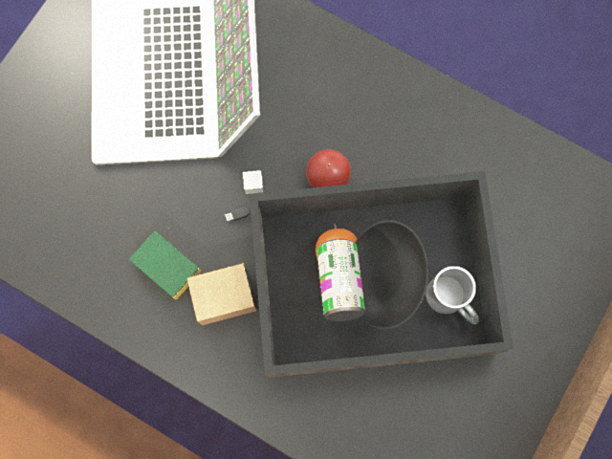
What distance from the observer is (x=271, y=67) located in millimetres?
1481

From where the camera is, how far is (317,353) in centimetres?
135.9

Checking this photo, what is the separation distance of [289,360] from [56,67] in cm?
71.2

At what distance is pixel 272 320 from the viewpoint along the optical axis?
54.01 inches

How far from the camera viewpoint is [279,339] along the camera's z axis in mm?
1365

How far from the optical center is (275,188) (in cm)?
142.8

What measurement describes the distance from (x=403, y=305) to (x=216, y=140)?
46.8 cm

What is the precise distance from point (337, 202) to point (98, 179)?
446mm

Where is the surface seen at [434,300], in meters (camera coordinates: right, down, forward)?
(0.219, 0.121, 1.321)

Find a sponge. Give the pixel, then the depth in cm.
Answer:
(164, 265), 136.1 cm

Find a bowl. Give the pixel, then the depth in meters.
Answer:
[391, 273], 1.291 meters

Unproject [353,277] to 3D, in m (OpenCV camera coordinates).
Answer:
(0.076, 0.077, 1.238)

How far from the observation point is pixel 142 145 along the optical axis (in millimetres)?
1435

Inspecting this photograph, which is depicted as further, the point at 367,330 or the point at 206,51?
the point at 206,51

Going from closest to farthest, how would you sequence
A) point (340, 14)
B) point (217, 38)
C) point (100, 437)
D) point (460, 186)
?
point (460, 186) < point (217, 38) < point (100, 437) < point (340, 14)

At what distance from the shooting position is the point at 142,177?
1.434m

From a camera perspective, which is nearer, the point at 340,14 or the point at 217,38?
the point at 217,38

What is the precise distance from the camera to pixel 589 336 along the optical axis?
1.367 meters

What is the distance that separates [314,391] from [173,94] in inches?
23.90
